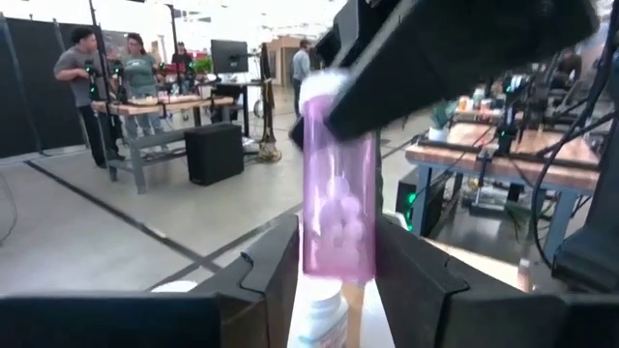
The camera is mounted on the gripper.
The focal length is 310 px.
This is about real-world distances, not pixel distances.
Going straight from the spot at pixel column 74, row 32 to the spot at pixel column 416, row 146 covers 3.61 m.
From the spot at pixel column 128, row 111 to the spot at pixel column 416, row 323 it is 3.23 m.
Judging by eye, the spot at pixel column 416, row 323 is 0.07 m from the camera.
The segment joining the spot at pixel column 99, row 233 and the spot at pixel column 22, row 153 has a length of 2.38 m.
The spot at pixel column 22, row 153 sits 3.68 m from the camera.
From the camera's viewpoint, the closer of the spot at pixel column 199, row 254 and the spot at pixel column 416, row 146 is the spot at pixel column 416, row 146.
